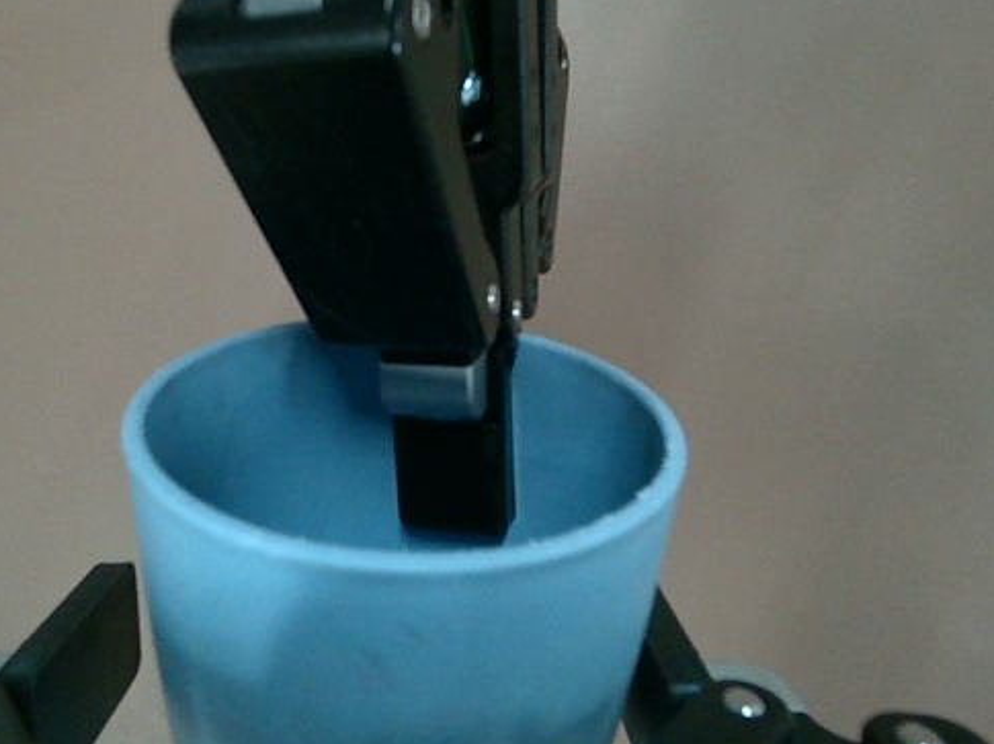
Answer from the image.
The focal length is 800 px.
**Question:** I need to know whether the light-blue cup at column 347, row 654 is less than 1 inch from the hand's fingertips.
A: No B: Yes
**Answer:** A

